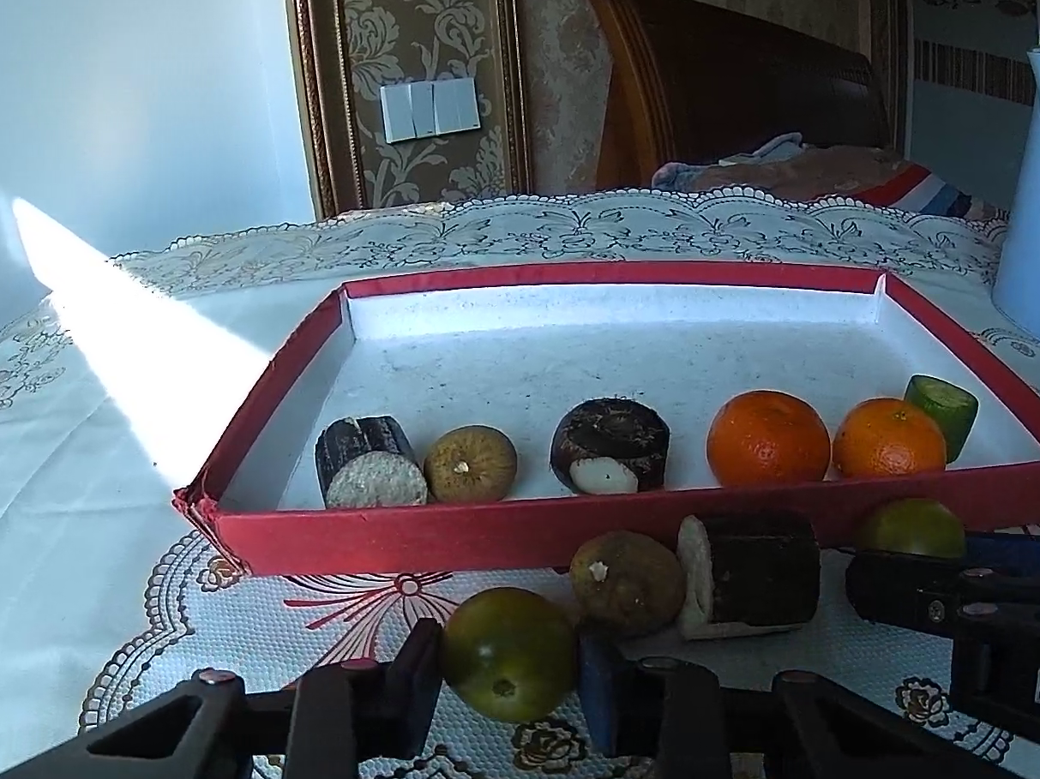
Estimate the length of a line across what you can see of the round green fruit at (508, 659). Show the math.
Physical size: about 3.0 cm
Opposite edges: (508, 587), (508, 722)
Size in pixels = 722 - 587 = 135 px
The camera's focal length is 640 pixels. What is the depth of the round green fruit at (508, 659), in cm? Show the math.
Depth = focal length * physical size / size in pixels = 640 * 3.0 / 135 = 14.2 cm
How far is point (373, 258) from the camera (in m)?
0.475
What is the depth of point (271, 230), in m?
0.600
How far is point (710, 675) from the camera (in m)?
0.096
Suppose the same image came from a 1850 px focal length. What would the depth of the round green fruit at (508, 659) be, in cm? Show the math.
Depth = focal length * physical size / size in pixels = 1850 * 3.0 / 135 = 41.1 cm
